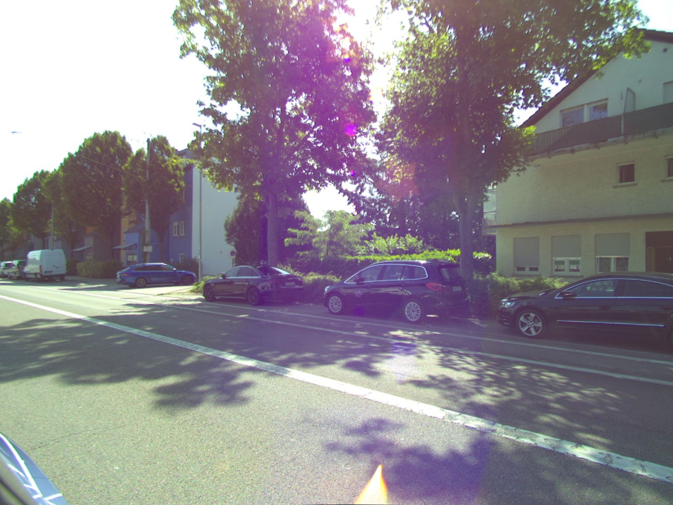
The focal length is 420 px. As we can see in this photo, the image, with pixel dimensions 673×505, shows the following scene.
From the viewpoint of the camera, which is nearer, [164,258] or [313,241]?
[313,241]

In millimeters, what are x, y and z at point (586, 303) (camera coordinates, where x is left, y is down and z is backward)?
(-4952, 985, -8136)

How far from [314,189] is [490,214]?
9.53m

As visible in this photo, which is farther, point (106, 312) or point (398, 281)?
point (106, 312)

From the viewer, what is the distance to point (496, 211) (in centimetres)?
2192

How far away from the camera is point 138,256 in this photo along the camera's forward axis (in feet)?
119

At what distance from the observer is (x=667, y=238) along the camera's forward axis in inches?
590

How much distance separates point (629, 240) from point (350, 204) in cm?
2325

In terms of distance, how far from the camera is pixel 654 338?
724 cm

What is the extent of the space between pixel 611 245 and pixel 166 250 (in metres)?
33.8

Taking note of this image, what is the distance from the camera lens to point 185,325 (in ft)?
32.1

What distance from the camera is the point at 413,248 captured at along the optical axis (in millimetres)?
25323

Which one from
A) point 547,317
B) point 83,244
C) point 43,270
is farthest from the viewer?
point 83,244

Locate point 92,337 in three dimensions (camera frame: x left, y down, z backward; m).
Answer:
(4.66, 1.58, -8.22)

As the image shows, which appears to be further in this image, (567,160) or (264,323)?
(567,160)

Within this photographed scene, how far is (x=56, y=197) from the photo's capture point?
4606cm

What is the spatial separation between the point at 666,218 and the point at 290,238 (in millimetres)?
18927

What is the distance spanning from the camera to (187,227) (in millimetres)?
35581

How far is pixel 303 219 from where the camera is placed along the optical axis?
26285 millimetres

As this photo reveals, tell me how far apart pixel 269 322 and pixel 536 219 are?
13996 mm

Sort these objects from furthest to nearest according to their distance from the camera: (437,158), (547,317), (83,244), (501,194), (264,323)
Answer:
(83,244)
(501,194)
(437,158)
(264,323)
(547,317)

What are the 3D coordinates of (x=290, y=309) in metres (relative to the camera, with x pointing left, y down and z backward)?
(1.55, 1.90, -14.42)

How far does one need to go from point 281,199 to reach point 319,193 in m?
2.16
